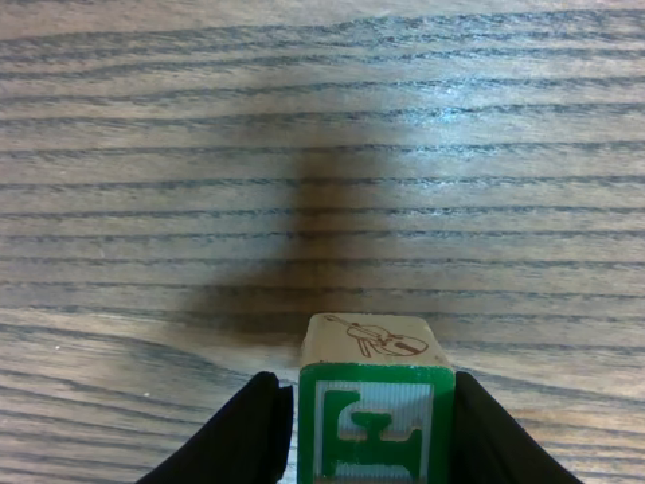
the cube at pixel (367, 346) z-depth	87mm
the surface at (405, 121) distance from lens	105mm
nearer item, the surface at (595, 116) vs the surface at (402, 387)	the surface at (402, 387)
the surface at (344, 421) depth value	81mm
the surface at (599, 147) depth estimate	103mm
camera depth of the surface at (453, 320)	111mm
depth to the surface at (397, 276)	110mm
